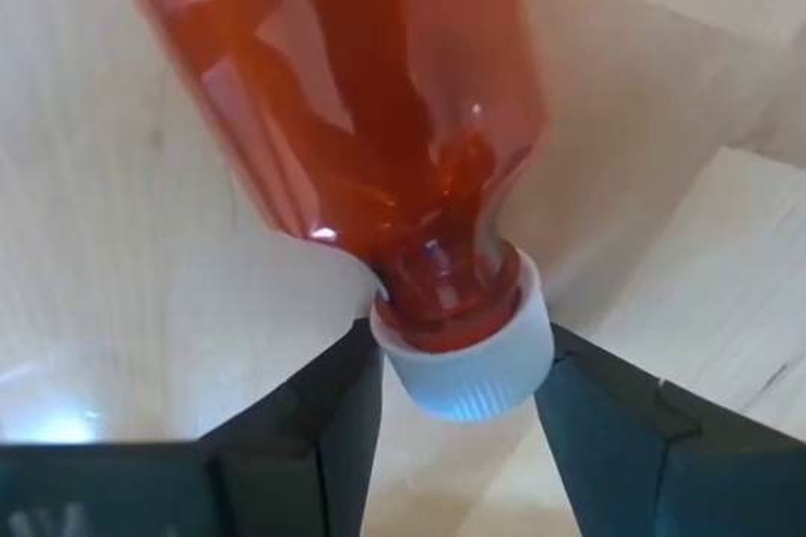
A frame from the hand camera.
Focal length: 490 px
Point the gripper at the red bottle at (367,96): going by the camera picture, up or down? Up.
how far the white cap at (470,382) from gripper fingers 2.4 cm.
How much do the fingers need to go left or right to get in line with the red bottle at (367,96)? 1.5 cm to the left.
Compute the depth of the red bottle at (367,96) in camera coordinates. 6.9 cm.
